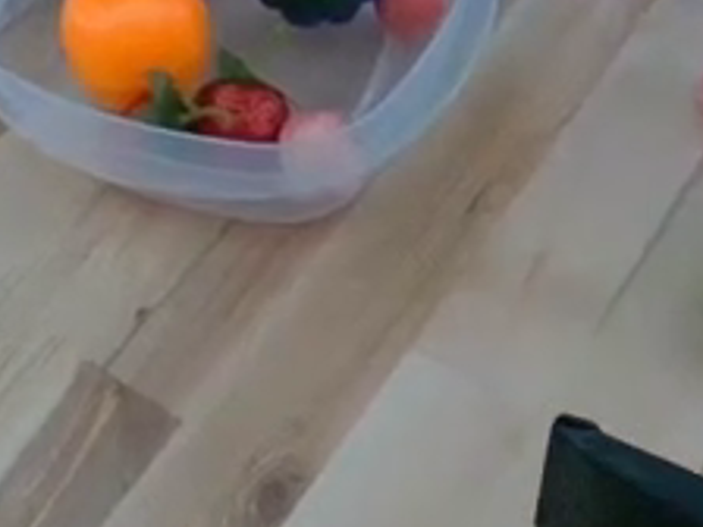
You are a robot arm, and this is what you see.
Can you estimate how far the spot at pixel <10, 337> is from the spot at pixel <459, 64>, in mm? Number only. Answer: 172
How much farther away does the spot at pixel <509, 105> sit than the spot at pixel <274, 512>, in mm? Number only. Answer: 91
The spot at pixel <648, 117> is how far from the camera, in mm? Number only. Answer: 385
